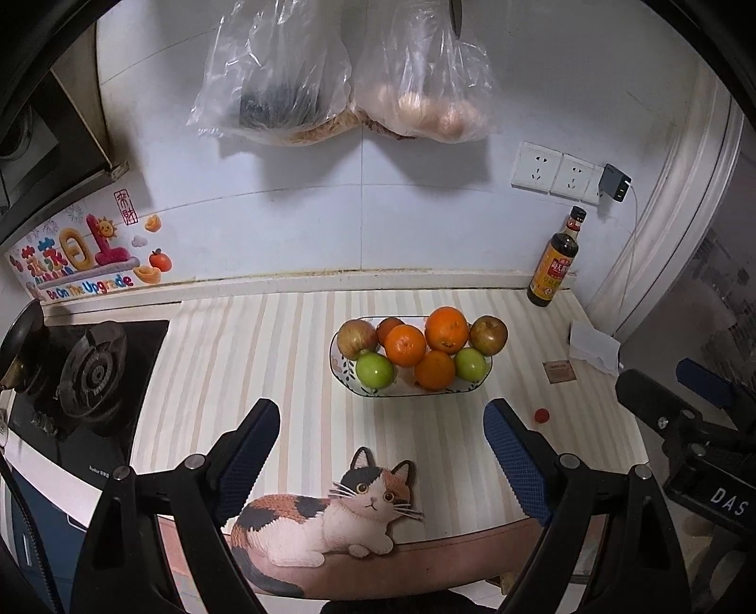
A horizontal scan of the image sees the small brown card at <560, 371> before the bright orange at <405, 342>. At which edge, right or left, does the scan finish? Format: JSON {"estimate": "left"}
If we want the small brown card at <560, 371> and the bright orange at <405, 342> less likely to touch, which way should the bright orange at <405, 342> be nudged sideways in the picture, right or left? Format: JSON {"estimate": "left"}
